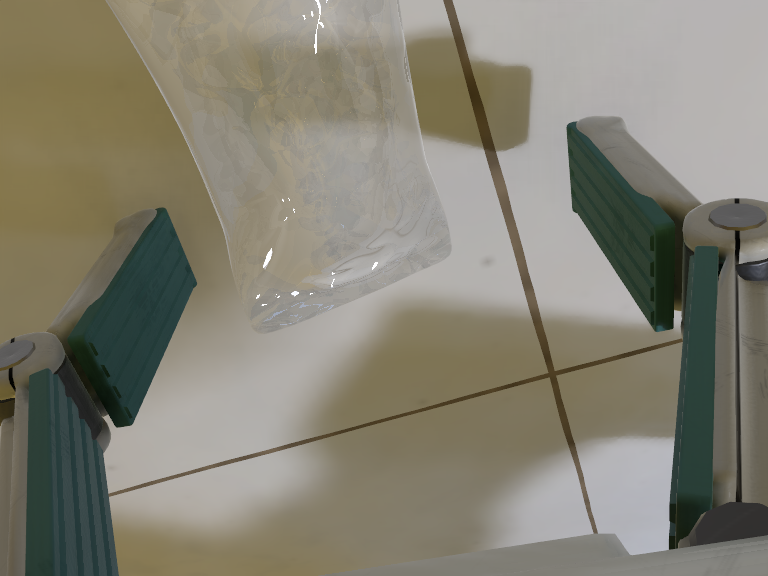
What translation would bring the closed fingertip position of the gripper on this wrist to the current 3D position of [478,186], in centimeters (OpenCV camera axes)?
(3.3, -1.7, 4.5)

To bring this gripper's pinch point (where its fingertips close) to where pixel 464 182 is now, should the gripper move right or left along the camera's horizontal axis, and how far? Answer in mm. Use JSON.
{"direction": "right", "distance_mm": 28}

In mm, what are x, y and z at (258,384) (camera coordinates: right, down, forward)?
(-50, 39, 276)

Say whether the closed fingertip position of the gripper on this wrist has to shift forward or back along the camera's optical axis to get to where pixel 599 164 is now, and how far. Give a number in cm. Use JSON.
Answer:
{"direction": "back", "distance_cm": 2.2}

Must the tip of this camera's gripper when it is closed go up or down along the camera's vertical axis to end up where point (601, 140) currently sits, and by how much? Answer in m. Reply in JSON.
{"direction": "up", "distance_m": 0.018}

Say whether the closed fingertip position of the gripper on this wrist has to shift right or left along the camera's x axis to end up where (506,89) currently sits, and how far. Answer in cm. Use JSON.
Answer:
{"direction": "right", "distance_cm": 3.8}

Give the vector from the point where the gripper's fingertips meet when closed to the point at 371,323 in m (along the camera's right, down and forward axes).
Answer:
(-0.001, 0.028, 0.085)

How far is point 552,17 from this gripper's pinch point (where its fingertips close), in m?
0.07

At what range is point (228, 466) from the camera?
0.32 meters

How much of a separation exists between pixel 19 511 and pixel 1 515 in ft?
0.04

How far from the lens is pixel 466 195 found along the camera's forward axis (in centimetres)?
21.9

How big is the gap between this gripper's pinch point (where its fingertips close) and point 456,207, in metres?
0.06

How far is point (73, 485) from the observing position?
0.11 metres

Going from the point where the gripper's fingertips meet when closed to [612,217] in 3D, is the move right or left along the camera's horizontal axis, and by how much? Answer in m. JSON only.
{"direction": "right", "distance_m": 0.051}

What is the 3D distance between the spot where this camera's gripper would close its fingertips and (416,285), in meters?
0.08

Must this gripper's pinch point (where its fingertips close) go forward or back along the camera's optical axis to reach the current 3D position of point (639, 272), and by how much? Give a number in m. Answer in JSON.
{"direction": "back", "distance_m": 0.037}

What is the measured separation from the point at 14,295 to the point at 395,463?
17.8cm

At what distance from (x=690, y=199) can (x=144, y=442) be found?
24.7cm

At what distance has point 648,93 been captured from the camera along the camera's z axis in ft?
0.65

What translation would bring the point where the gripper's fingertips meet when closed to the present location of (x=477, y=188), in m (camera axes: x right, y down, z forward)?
(0.033, -0.016, 0.045)
